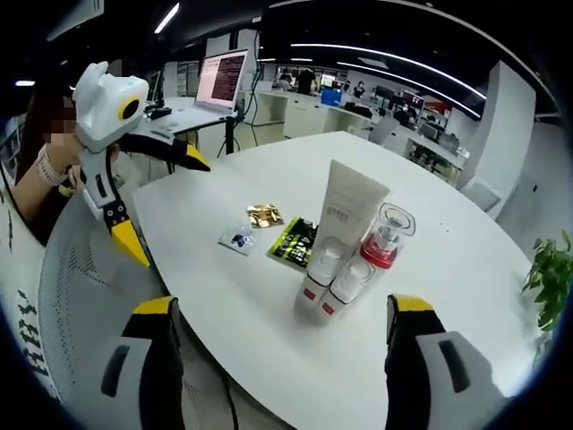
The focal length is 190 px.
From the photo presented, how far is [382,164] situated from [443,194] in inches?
12.94

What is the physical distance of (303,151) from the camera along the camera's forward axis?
27.05 inches

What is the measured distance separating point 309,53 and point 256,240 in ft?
19.080

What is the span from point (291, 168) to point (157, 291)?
0.476m

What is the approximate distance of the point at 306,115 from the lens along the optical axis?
251.2cm

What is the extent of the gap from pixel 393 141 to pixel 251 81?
111.80 inches

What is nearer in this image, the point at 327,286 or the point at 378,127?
the point at 327,286

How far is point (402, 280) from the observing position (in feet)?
0.931

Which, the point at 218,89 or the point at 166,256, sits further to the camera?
the point at 218,89

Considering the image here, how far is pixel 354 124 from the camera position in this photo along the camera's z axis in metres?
2.641

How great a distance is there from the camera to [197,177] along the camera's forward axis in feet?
1.549

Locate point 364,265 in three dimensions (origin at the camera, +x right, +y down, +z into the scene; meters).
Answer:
(0.075, 0.046, 0.160)

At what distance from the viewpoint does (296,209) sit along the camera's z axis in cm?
41.1

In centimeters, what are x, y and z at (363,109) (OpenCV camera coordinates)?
(107.1, -141.9, 208.8)

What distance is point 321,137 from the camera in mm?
891

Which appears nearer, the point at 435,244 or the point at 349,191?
the point at 349,191

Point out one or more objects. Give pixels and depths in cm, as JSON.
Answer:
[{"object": "tall white tube", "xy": [344, 208], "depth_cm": 17.3}, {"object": "laptop", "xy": [222, 85], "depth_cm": 53.6}]

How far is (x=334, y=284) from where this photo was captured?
0.174 meters
